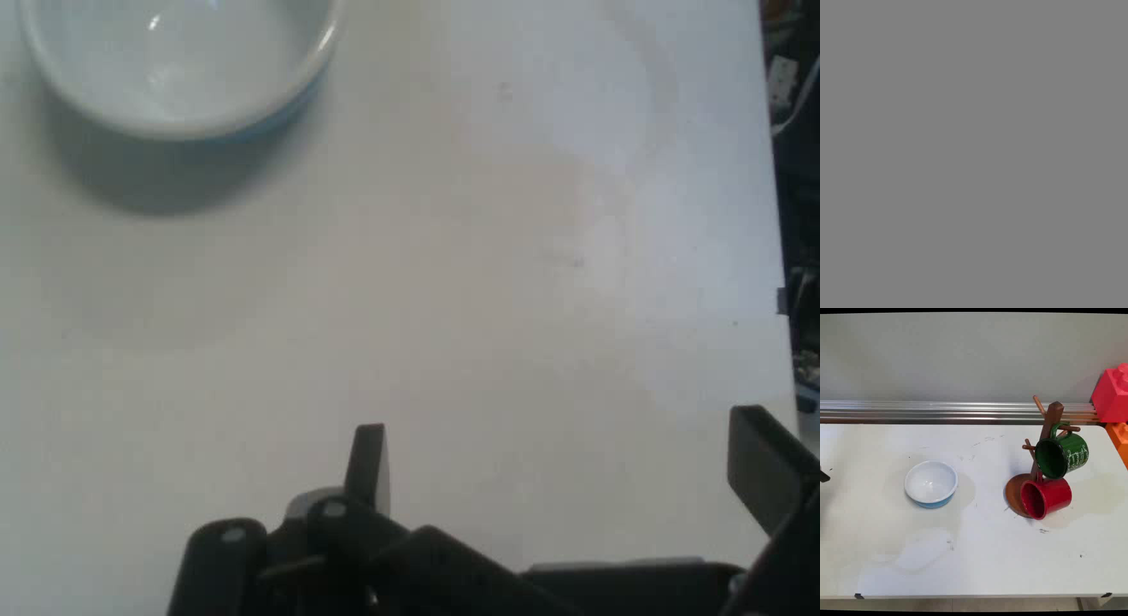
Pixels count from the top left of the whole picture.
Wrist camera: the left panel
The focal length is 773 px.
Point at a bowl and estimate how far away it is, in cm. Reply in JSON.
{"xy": [180, 58], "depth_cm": 38.3}
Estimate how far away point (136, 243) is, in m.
0.382
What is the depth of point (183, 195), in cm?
38.5
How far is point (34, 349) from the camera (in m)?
0.377
